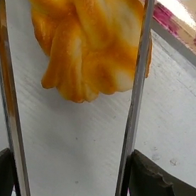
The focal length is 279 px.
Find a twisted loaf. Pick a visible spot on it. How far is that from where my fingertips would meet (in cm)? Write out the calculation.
Where the fingertips would meet: pixel (70, 155), depth: about 14.9 cm
Twisted loaf: pixel (82, 13), depth: about 15.7 cm
Ahead = object depth - fingertip depth = 15.7 - 14.9 = 0.8 cm
Right of the fingertips: about 0.6 cm
Down from the fingertips: about -7.9 cm
Distance = sqrt(ahead^2 + right^2 + down^2) = sqrt(0.8^2 + 0.6^2 + (-7.9)^2) = 8.0 cm
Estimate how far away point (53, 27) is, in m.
0.170
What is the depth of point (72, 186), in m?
0.234
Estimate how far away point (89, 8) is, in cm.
15.5
